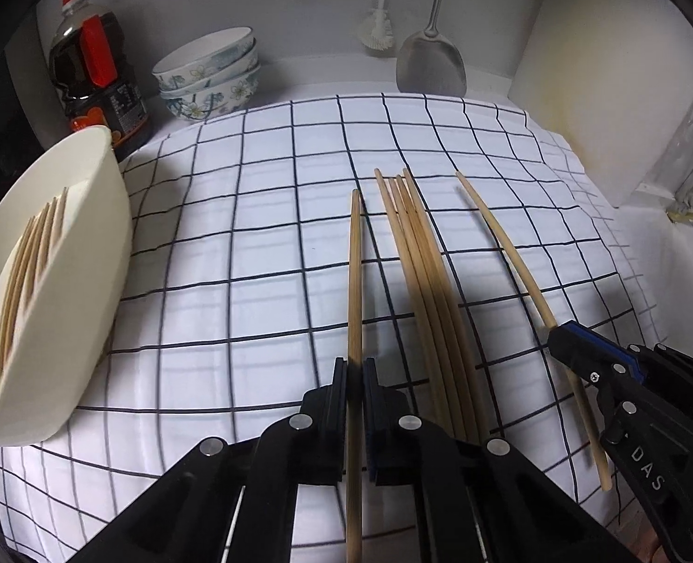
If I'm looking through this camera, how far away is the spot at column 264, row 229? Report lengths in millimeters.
about 191 millimeters

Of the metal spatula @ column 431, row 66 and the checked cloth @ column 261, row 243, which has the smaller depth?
the checked cloth

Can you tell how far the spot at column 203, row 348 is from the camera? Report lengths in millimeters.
about 148 millimeters

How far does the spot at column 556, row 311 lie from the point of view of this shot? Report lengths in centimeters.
about 17 centimeters

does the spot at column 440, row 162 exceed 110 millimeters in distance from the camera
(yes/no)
yes

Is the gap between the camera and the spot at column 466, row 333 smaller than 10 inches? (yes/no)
yes

